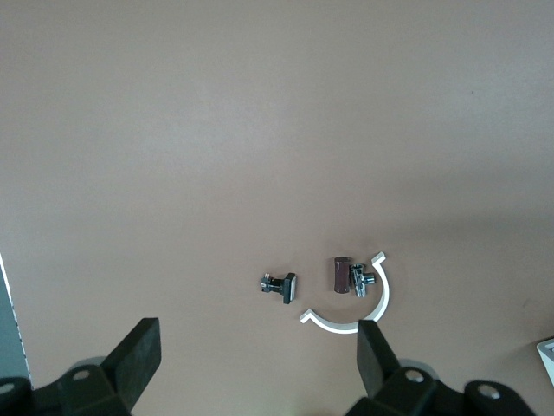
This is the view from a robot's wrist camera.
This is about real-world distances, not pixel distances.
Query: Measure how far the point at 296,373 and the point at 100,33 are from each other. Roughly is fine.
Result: 75 centimeters
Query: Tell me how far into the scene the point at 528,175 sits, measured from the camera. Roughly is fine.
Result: 56 centimeters
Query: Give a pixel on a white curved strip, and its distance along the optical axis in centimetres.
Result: 386,291, 60 centimeters
